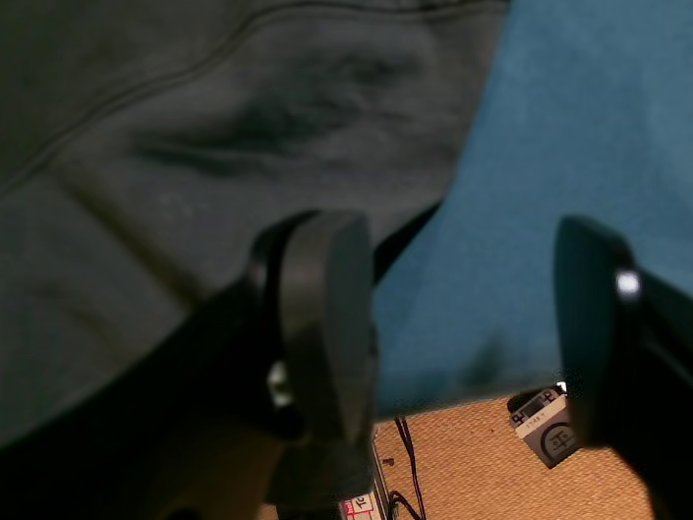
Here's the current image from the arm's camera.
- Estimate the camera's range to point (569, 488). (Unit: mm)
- 820mm
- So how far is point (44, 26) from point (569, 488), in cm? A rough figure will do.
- 89cm
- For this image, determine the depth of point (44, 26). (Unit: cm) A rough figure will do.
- 20cm
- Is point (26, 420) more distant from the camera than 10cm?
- Yes
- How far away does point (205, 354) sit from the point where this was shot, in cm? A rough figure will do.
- 8cm
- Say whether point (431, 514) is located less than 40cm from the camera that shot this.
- No
